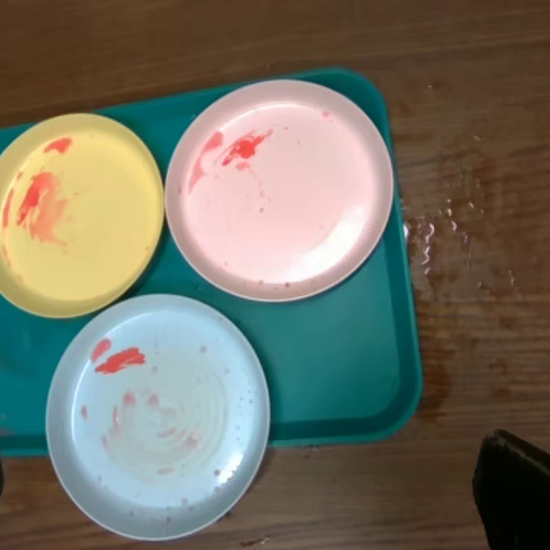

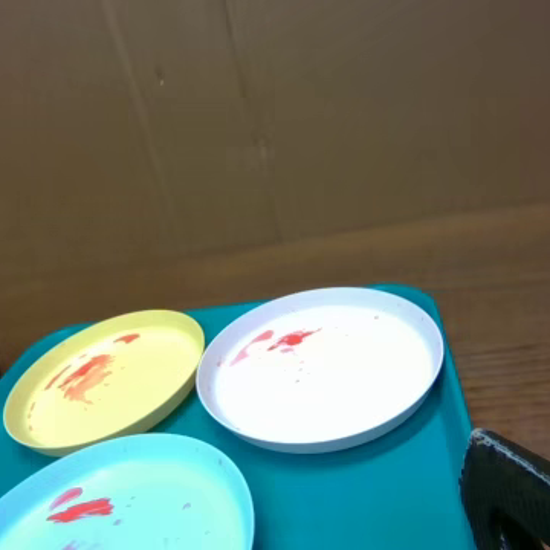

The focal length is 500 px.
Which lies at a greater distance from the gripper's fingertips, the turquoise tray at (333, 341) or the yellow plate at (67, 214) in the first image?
yellow plate
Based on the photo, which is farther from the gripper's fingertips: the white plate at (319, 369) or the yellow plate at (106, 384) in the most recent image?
yellow plate
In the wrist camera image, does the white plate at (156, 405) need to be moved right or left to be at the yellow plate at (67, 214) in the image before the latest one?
left
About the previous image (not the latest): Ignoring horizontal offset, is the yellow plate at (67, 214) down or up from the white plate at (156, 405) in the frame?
up
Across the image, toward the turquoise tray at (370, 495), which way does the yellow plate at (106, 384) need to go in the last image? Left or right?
right
